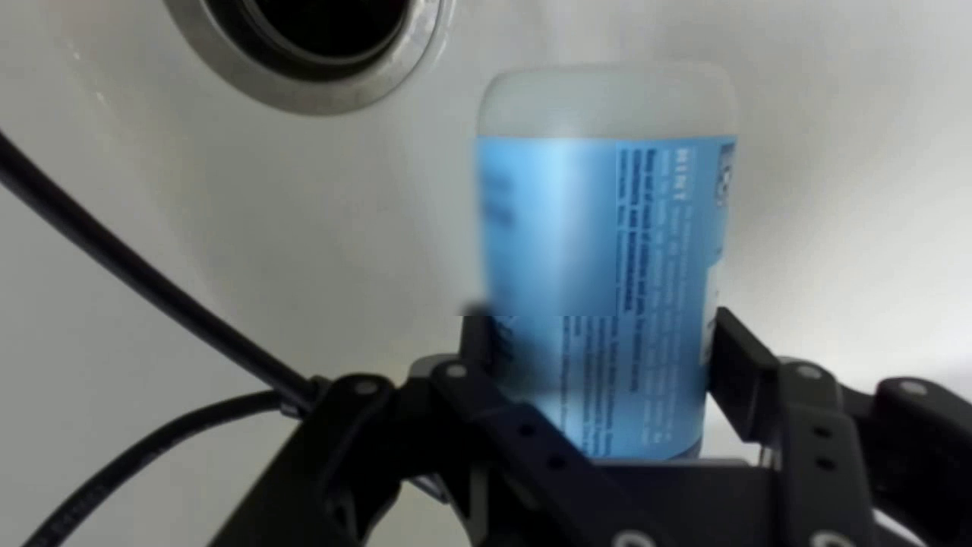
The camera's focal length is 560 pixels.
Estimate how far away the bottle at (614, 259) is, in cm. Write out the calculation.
Real span: about 6.0 cm
Opposite edges: (482, 256), (720, 263)
Span in pixels = sqrt((720 - 482)^2 + (263 - 256)^2) = 238 px
Depth = focal length * real span / span in pixels = 560 * 6.0 / 238 = 14.1 cm
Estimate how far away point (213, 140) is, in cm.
26.3
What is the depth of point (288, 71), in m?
0.253
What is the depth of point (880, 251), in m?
0.276
